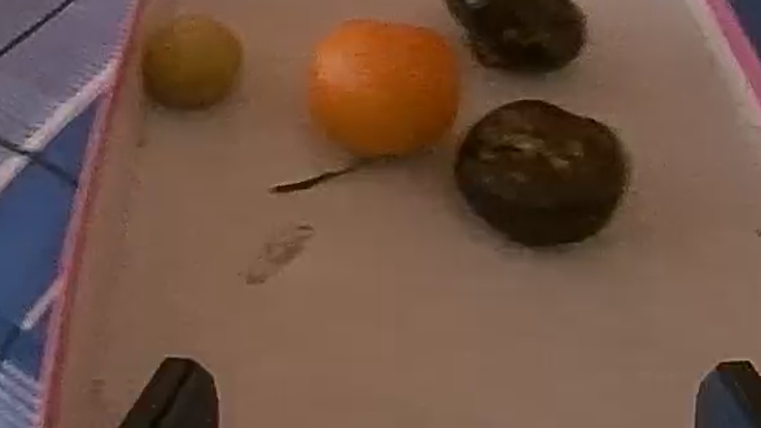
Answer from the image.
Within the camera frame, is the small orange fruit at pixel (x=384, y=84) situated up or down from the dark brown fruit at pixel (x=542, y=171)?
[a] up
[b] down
a

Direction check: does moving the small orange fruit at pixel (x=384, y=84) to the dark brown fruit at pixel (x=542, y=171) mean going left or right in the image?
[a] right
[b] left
a

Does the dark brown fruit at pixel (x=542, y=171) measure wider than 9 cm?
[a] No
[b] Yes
a

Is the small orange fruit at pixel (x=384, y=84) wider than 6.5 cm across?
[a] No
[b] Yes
a

